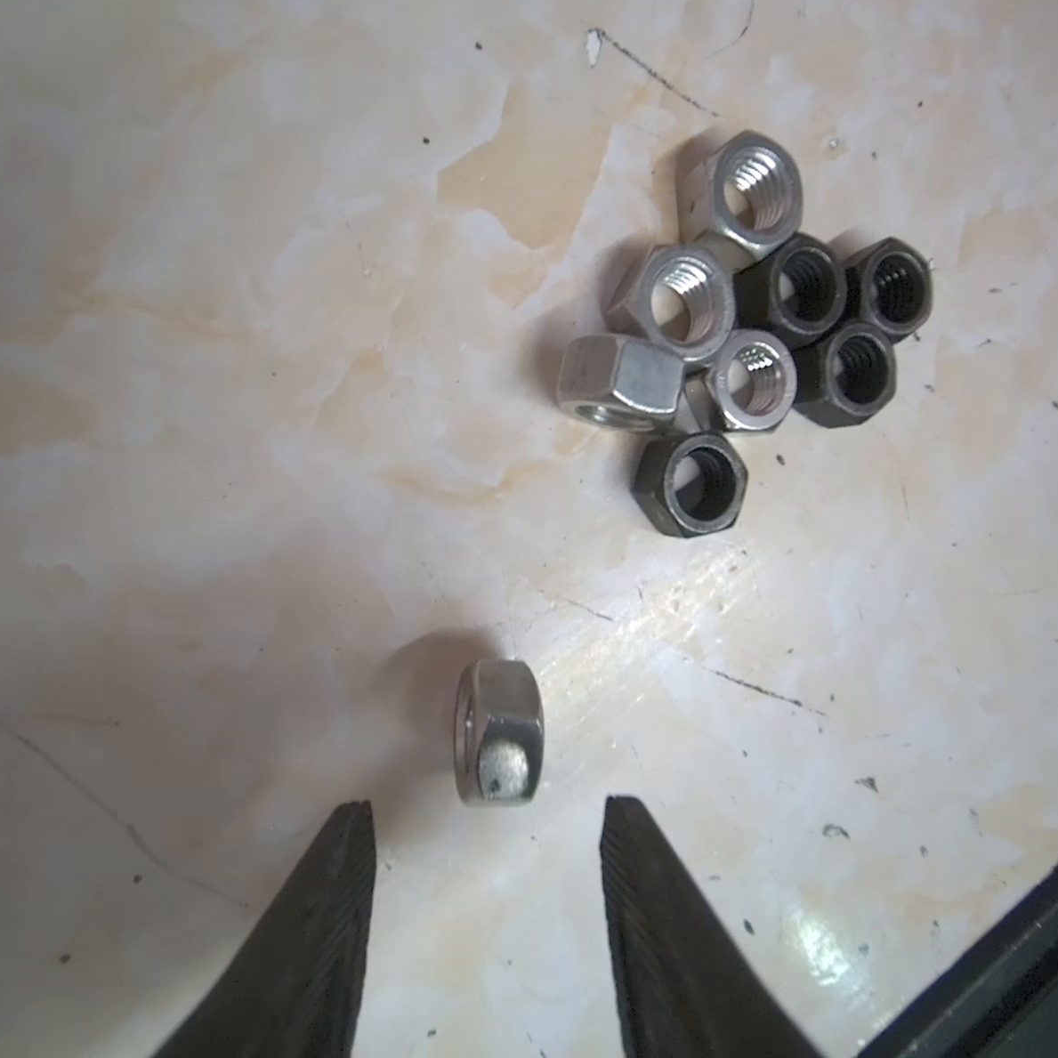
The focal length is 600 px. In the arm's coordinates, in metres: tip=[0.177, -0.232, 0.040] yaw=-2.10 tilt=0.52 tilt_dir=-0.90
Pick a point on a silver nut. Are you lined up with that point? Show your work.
Silver nut: pixel (500, 714)
Going straight down, the gripper lands at: (453, 784)
Error right in the image ~ 0.007 m
Error up in the image ~ 0.014 m
Image right, in the arm's axes = (cos(yaw), sin(yaw)) = (cos(-2.10), sin(-2.10)) = (-0.505, -0.863)
Image up, in the arm's axes = (-sin(yaw), cos(yaw)) = (0.863, -0.505)
Move = error right * image right + error up * image up = 0.007 * (-0.505, -0.863) + 0.014 * (0.863, -0.505) = (0.009, -0.013) m
New position = tip + move = (0.177, -0.232) + (0.009, -0.013) = (0.186, -0.245) m
Length of the move = sqrt(0.009**2 + (-0.013)**2) = 0.016 m
Lined up (within 0.02 m)? 0.016 < 0.02, so yes
